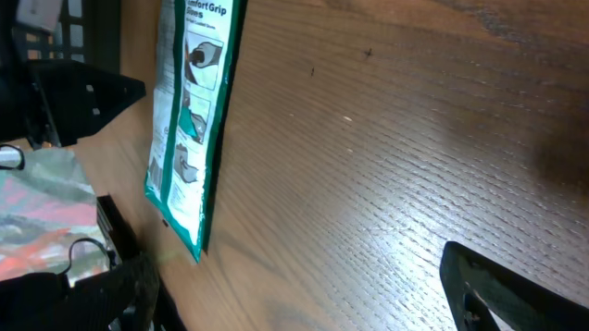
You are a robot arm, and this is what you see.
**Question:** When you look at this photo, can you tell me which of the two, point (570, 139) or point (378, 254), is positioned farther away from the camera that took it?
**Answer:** Point (378, 254)

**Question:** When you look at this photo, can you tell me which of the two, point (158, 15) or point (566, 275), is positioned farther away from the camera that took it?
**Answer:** Point (158, 15)

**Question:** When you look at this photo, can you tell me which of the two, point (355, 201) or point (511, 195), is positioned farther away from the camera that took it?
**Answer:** Point (355, 201)

